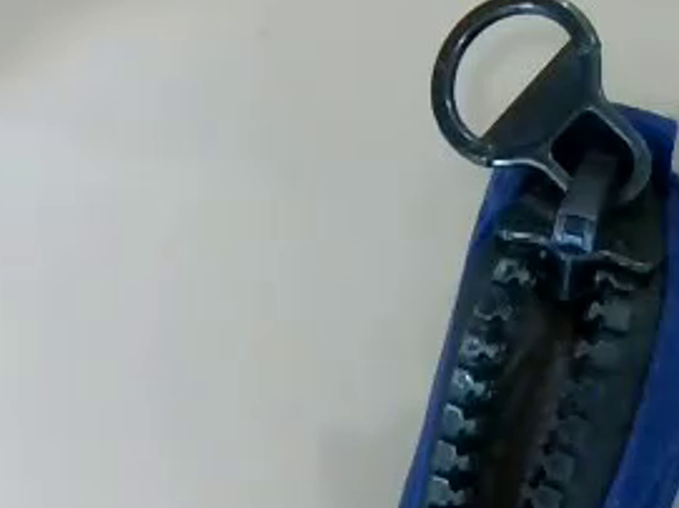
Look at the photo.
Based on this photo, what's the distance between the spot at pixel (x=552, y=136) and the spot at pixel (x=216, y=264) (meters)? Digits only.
0.152
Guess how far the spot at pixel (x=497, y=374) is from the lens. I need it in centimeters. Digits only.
18.5
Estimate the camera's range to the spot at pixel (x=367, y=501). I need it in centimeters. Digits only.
29.9
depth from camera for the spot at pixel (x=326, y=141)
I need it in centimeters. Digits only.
29.2
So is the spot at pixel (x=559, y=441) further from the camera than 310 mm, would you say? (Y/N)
N
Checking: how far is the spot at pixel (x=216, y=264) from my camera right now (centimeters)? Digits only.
31.1
